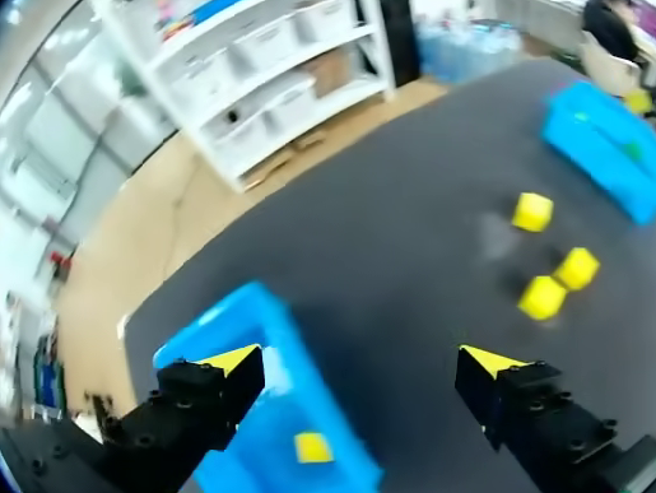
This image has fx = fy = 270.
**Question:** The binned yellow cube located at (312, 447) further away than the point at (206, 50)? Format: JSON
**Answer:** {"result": false}

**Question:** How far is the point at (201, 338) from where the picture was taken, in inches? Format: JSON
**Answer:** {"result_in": 10.5}

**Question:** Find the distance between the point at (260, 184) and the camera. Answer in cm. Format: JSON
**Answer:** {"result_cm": 149.1}

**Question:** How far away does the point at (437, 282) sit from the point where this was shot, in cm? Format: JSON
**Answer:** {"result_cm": 26.5}

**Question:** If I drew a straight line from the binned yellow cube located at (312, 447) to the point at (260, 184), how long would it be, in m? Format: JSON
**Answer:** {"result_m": 1.451}

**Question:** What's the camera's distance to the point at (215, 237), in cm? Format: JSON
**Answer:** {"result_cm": 39.9}

